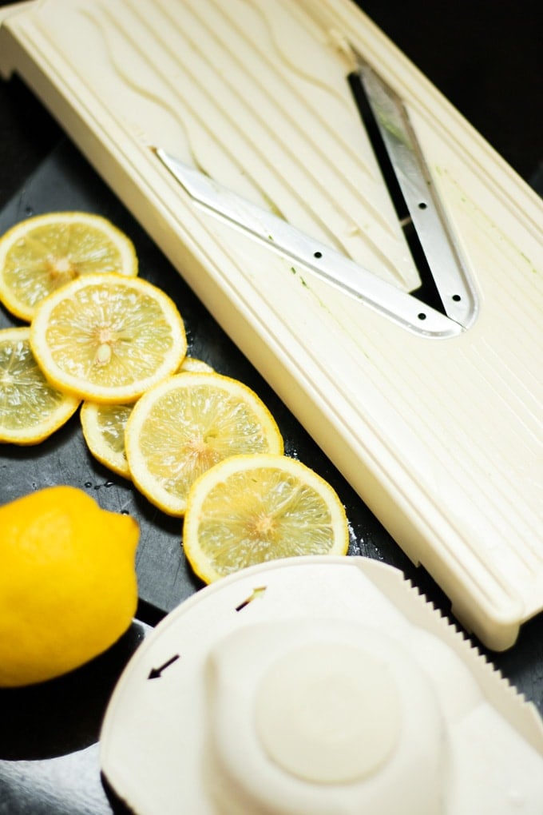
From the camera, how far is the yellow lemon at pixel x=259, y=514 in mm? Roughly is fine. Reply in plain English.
392 mm or so.
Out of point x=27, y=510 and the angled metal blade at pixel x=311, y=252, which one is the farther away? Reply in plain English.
The angled metal blade at pixel x=311, y=252 is the more distant one.
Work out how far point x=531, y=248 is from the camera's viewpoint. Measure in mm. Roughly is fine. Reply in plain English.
Its depth is about 436 mm.
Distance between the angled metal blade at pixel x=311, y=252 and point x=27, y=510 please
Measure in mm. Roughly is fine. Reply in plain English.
That's roughly 137 mm.
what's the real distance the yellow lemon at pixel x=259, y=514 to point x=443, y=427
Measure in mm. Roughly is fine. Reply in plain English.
Best guess: 66 mm.
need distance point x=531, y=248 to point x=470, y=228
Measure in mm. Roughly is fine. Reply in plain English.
~23 mm
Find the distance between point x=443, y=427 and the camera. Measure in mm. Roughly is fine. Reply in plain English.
Estimated at 398 mm.
